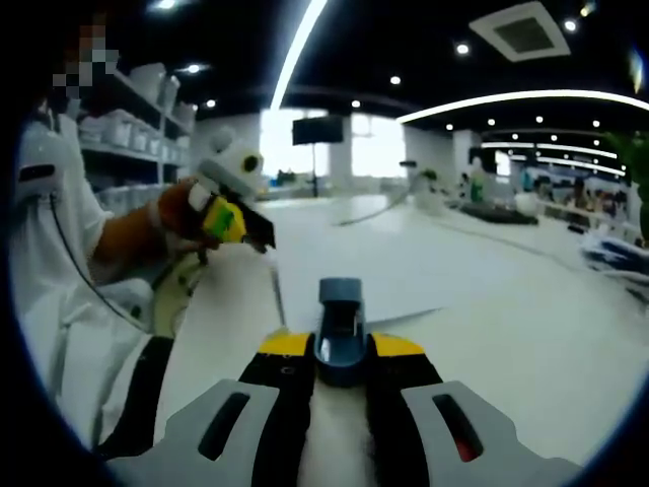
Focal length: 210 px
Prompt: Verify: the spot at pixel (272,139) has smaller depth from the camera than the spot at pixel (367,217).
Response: no

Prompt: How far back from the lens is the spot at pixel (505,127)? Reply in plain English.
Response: It's 375 centimeters away.

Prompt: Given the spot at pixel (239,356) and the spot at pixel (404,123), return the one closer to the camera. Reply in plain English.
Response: the spot at pixel (239,356)

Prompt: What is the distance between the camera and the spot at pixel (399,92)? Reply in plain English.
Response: About 365 centimeters from the camera.

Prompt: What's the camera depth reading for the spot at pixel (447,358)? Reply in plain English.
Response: I'd say 11 centimeters.

